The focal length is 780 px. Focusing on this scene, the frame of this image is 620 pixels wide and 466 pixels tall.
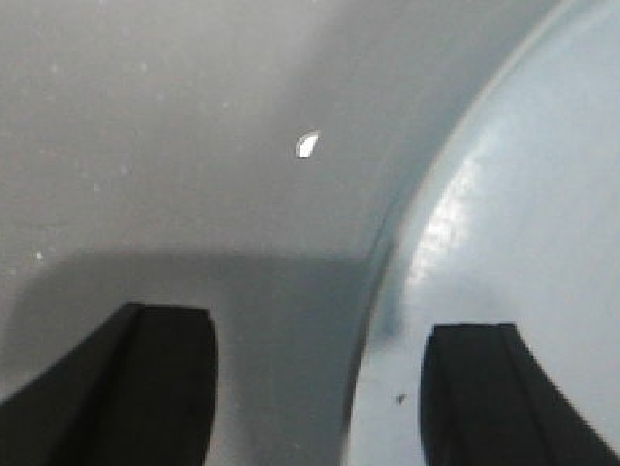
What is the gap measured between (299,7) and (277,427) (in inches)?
2.95

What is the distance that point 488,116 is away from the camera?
0.14m

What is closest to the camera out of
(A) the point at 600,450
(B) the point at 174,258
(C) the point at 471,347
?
(A) the point at 600,450

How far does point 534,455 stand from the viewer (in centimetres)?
8.7

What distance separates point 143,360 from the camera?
10.1 cm

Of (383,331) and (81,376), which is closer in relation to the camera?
(81,376)

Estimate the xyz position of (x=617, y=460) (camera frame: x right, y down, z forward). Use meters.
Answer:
(0.034, 0.025, 0.086)

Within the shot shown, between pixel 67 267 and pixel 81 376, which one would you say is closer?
pixel 81 376

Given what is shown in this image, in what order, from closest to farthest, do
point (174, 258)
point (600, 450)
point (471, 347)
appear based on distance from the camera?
point (600, 450)
point (471, 347)
point (174, 258)

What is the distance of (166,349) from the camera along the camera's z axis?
104 mm

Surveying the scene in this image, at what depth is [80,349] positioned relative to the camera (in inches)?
3.91

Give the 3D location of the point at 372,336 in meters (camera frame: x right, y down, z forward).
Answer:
(0.011, 0.019, 0.142)

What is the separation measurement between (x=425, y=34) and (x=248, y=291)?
53 mm

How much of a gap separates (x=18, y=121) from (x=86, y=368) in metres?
0.04

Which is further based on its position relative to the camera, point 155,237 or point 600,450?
point 155,237

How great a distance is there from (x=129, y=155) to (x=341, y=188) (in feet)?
0.12

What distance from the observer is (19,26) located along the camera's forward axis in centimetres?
11.1

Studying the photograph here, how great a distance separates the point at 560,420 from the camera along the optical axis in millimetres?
93

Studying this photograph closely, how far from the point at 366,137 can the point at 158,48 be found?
1.48 inches

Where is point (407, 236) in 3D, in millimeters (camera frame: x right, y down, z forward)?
(17, 1, 139)

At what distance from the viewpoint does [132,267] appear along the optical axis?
0.418ft

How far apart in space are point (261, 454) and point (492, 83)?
7.9cm

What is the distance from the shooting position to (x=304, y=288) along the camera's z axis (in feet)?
0.45
